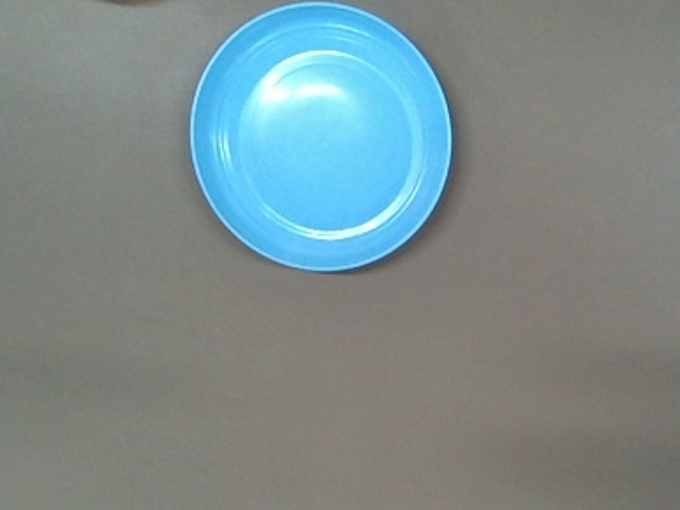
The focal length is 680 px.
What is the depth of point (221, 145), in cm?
52.7
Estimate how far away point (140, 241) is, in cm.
55.7
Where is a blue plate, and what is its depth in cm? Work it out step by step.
Pixel: (322, 137)
Edges: (321, 2), (321, 271)
Size in the image = 271 − 2 = 269 px
True size ≈ 20.2 cm
Distance from the camera = focal length × true size ÷ size in the image = 680 × 20.2 ÷ 269 = 51.1 cm
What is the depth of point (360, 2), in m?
0.515
